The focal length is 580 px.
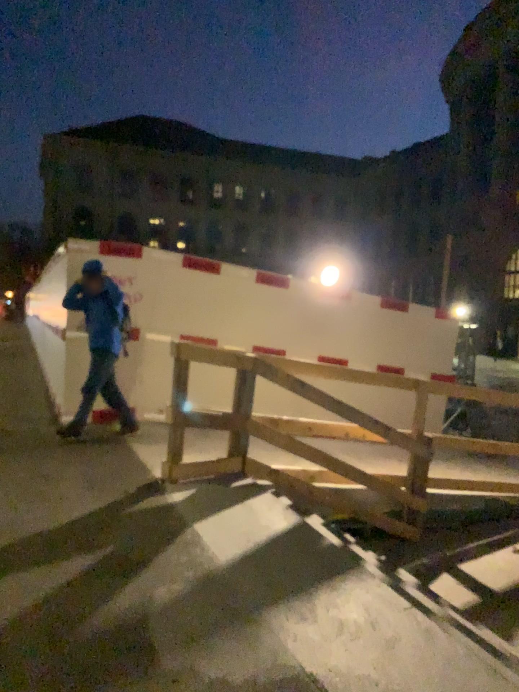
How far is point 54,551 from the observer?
3.18m

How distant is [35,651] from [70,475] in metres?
2.35

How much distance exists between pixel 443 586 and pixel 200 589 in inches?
96.0

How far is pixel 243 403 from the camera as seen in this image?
15.6ft

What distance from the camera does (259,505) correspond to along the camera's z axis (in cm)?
393

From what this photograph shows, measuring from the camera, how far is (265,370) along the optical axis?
469 cm

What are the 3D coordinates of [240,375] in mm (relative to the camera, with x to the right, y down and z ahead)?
(-144, 302, 4699)

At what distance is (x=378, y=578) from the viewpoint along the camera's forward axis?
119 inches

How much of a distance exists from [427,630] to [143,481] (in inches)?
99.1

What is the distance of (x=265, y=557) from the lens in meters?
3.14

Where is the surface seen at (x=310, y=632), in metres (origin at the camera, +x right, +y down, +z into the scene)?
(0.22, 1.23, 2.42)

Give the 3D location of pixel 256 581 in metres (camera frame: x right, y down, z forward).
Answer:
(-0.01, 1.20, 2.87)

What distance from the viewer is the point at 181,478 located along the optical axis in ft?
14.7

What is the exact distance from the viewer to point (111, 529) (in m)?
3.48

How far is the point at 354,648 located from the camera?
2.31m
